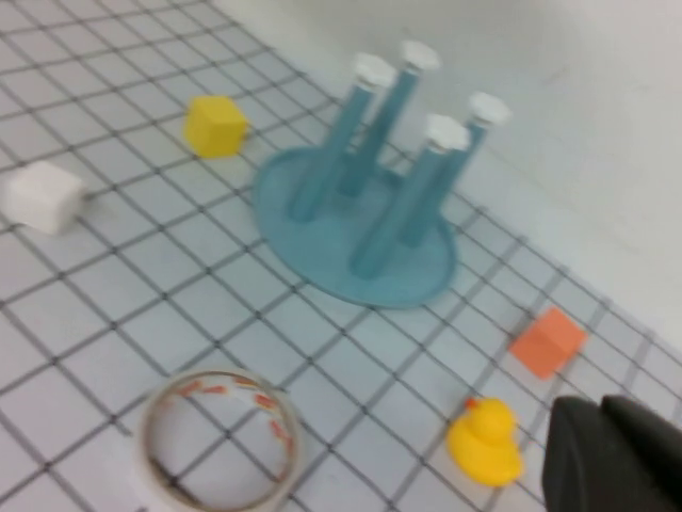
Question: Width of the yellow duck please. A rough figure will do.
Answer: 2 inches

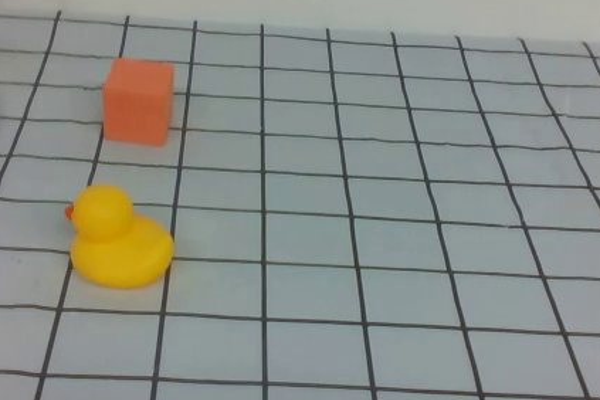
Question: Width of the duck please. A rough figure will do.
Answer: 2 inches

